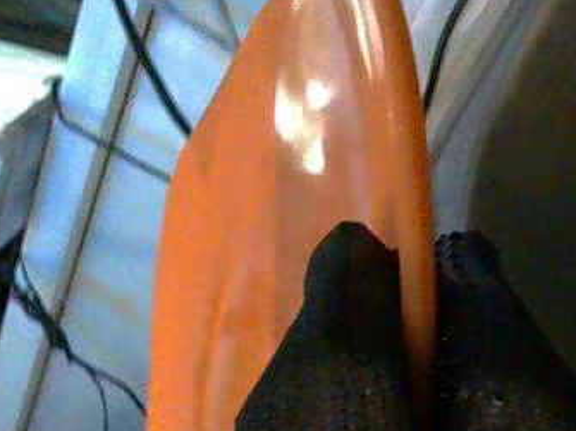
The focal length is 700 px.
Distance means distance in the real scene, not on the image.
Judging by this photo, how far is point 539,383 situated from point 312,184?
3.78 inches

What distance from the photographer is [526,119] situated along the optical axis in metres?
0.346

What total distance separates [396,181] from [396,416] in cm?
3.2

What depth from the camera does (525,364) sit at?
65 mm

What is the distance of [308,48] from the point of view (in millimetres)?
154

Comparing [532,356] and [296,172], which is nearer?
[532,356]

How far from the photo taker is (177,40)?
47.1 centimetres

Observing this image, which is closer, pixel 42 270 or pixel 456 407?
pixel 456 407

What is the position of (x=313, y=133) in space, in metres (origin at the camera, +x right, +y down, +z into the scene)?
(0.006, -0.018, 0.153)

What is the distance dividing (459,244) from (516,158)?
0.906 ft

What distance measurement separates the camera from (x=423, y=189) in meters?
0.084

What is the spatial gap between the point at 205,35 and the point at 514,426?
16.85 inches

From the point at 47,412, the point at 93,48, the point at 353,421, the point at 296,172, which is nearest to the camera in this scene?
the point at 353,421

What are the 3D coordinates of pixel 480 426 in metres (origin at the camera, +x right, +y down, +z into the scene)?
(0.018, 0.020, 0.062)

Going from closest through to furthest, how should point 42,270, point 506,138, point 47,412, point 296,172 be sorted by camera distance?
point 296,172, point 506,138, point 42,270, point 47,412

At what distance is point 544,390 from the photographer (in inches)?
2.47

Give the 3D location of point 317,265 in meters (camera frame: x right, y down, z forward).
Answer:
(0.004, 0.006, 0.084)

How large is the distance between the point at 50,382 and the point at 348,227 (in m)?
0.676

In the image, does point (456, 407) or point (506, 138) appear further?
point (506, 138)

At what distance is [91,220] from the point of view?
1.894ft

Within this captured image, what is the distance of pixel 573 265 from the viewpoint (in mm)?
318

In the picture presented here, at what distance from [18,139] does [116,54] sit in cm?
9.2

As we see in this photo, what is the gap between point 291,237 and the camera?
0.540 ft
